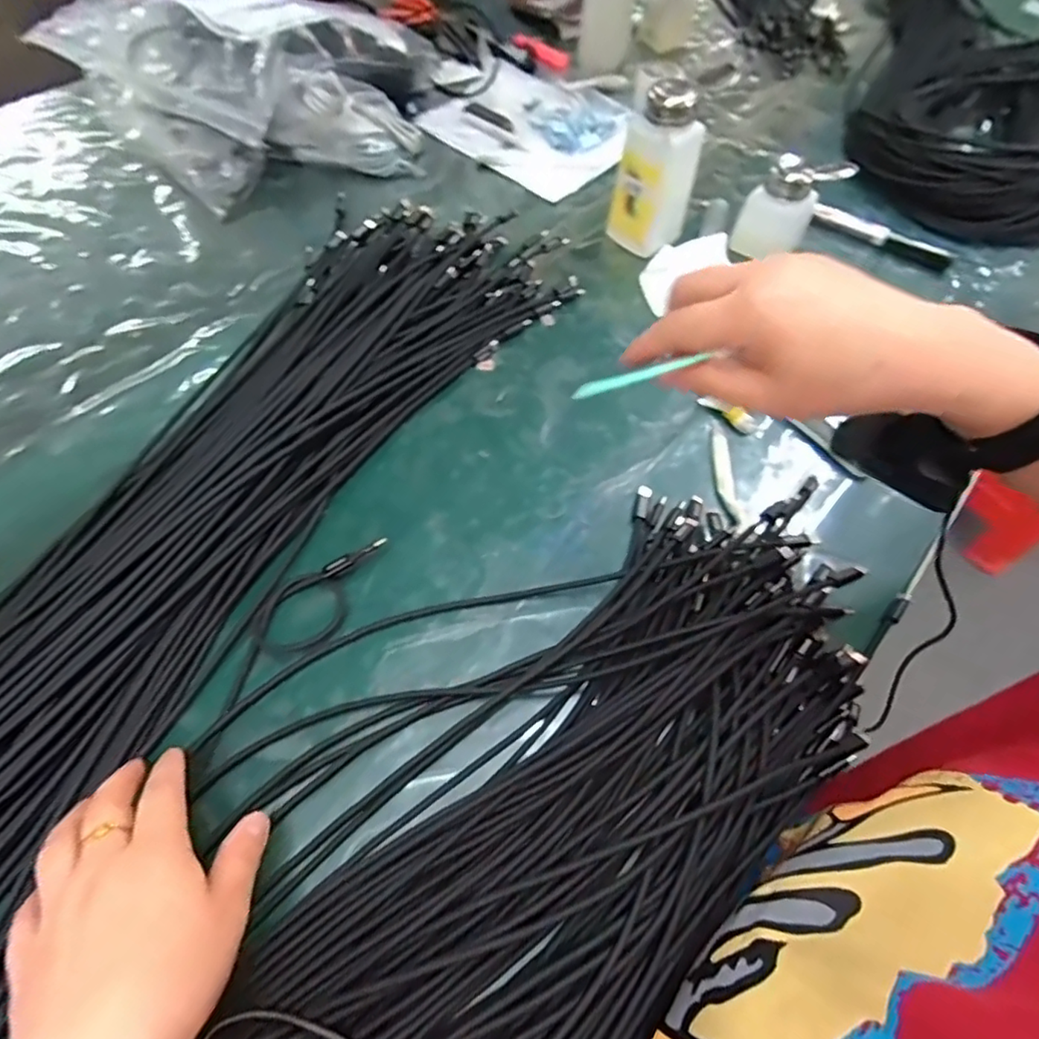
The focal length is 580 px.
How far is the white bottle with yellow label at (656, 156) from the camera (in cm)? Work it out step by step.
Edge pixels: (681, 78), (639, 257)
Real size ≈ 15.9 cm
Size in pixels = √((681 − 639)² + (257 − 78)²) = 184 px
Distance from the camera = focal length × real size ÷ size in pixels = 580 × 15.9 ÷ 184 = 50.1 cm
